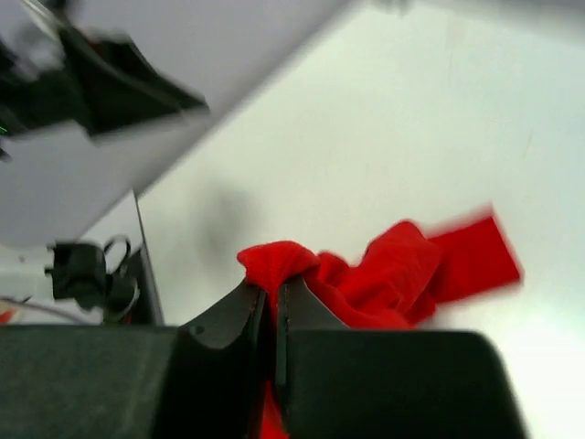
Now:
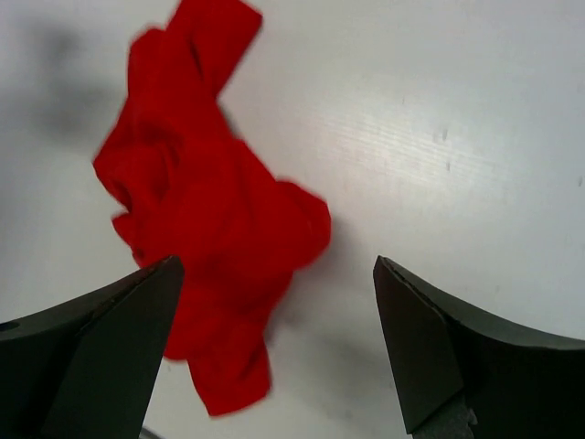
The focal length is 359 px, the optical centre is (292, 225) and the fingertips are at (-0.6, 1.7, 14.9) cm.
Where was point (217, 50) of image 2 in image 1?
[463, 274]
